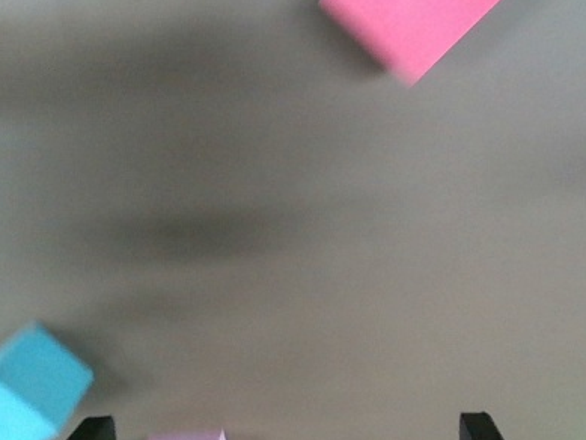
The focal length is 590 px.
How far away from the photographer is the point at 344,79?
0.33 meters

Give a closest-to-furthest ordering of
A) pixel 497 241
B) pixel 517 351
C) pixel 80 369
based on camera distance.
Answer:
1. pixel 497 241
2. pixel 517 351
3. pixel 80 369

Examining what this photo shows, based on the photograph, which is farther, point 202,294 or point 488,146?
point 202,294

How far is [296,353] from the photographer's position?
1.407 ft

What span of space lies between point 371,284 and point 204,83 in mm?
170

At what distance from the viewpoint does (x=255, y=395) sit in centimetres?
45.2

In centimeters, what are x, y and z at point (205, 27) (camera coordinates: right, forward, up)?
(-4.9, 33.0, 10.8)

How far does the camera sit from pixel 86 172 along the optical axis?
1.251ft

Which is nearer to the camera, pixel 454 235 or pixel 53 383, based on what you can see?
pixel 454 235

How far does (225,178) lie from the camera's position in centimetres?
37.1

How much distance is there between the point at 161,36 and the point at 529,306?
0.29 metres

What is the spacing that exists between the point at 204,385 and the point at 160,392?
0.04 m

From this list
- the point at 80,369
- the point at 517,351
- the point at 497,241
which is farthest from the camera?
the point at 80,369

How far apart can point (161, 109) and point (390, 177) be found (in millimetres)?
145

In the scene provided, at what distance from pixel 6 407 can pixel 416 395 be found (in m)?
0.28

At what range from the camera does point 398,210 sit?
366mm

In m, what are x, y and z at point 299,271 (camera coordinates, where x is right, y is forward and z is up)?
(0.005, 0.397, -0.035)

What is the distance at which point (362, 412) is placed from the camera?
0.45m

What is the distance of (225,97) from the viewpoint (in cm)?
34.7

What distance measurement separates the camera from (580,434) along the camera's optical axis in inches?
17.03

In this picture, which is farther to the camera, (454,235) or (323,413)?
(323,413)

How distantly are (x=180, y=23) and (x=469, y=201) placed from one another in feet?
0.66

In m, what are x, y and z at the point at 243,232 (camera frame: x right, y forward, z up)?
(-0.032, 0.388, -0.008)
